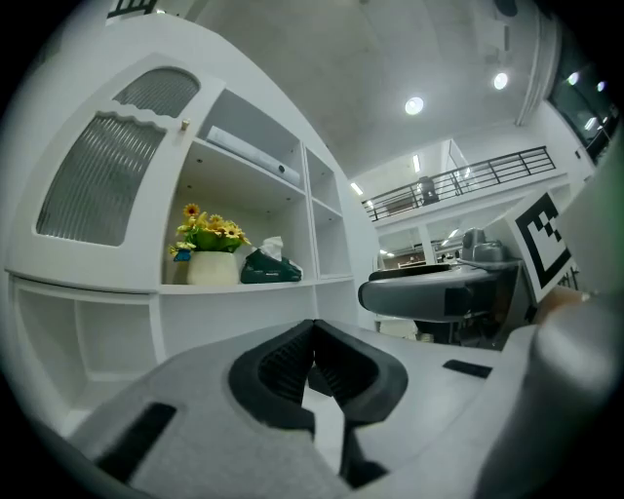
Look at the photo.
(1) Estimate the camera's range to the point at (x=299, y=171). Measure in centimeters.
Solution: 56.3 centimeters.
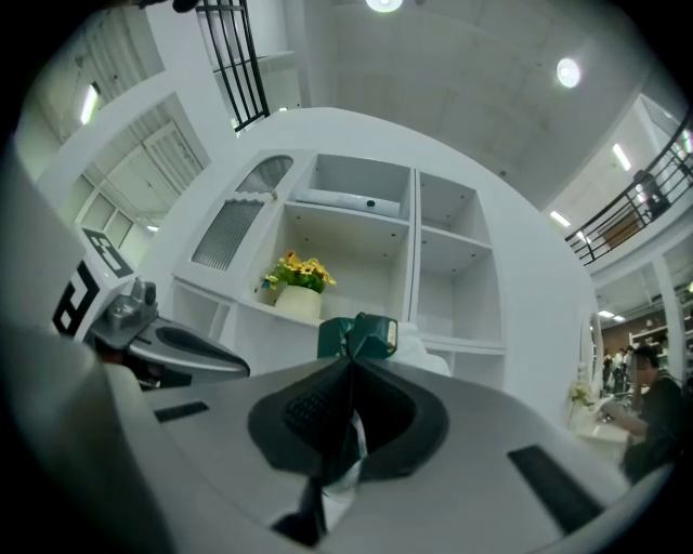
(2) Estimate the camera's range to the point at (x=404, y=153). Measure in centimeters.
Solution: 99.4 centimeters.
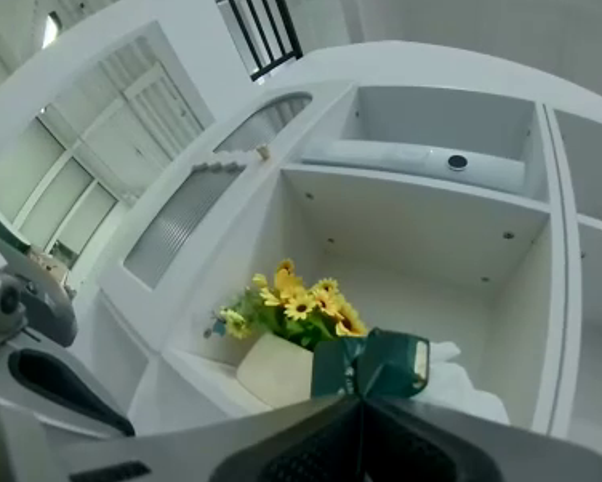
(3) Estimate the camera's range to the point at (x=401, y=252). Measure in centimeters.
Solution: 40.8 centimeters.
